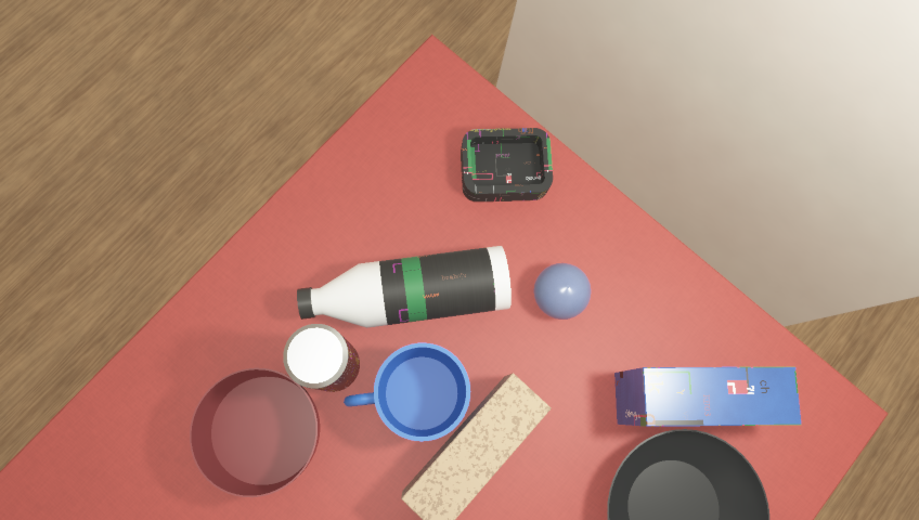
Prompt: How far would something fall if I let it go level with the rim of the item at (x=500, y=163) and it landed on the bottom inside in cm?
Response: 2.2

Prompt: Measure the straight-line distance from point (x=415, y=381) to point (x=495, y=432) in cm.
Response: 10.7

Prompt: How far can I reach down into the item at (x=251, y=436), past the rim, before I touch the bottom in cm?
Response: 4.9

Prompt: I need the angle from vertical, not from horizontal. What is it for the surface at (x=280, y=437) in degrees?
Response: 90

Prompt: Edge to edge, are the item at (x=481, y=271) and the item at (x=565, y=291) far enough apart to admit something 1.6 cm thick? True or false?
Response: true

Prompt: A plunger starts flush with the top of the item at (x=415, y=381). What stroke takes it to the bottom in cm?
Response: 6.8

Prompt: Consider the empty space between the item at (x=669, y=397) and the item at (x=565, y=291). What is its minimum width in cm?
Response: 6.9

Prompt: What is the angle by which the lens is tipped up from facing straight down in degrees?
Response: 12

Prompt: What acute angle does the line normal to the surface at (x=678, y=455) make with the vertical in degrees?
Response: 47

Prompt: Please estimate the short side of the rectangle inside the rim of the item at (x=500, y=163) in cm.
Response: 5.3

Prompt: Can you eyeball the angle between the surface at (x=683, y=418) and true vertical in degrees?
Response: 90

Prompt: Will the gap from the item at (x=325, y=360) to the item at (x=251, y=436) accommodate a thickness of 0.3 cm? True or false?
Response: true

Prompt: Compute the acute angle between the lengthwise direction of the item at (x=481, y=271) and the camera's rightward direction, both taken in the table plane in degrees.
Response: 8

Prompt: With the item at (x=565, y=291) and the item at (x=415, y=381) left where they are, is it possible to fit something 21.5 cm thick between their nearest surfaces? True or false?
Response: false

